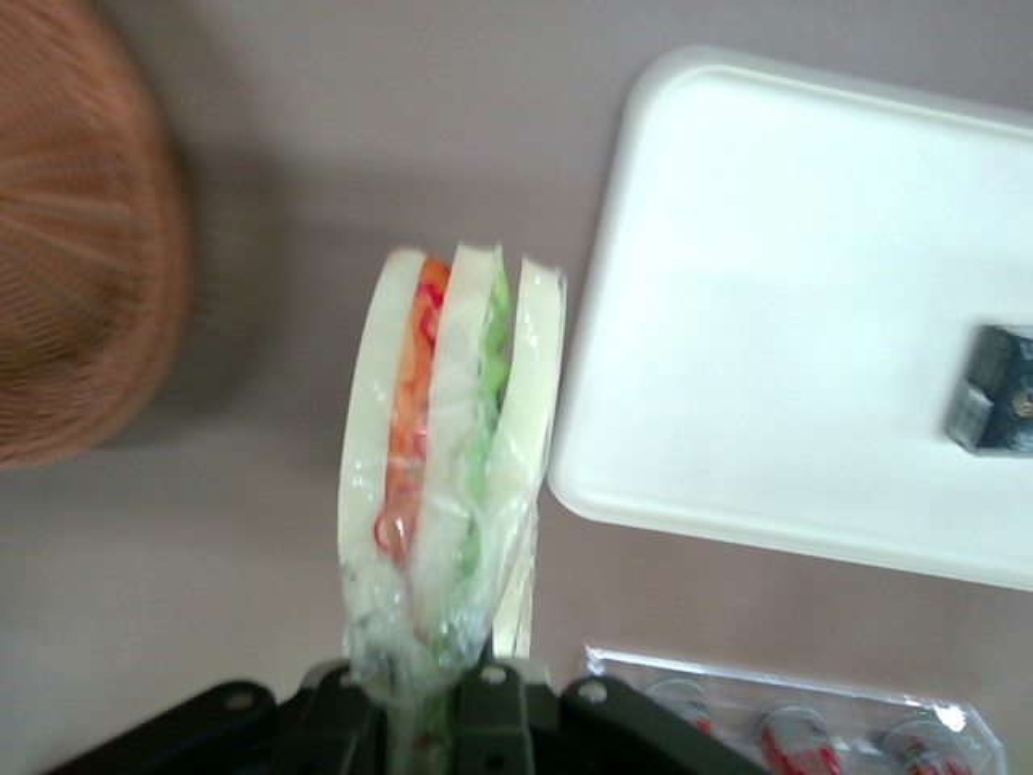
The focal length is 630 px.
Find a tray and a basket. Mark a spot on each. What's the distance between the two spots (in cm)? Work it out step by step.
Tray: pixel (775, 323), depth ≈ 35.9 cm
Basket: pixel (73, 260), depth ≈ 34.3 cm
Difference in the image plane ≈ 39.5 cm
Depth difference = 35.9 − 34.3 = 1.6 cm
Distance = √(difference in the image plane² + depth difference²) = √(39.5² + 1.6²) = 39.5 cm
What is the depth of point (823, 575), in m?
0.430
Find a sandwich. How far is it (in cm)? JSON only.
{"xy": [444, 460], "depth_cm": 13.3}
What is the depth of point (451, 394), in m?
0.137
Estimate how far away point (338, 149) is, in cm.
32.9
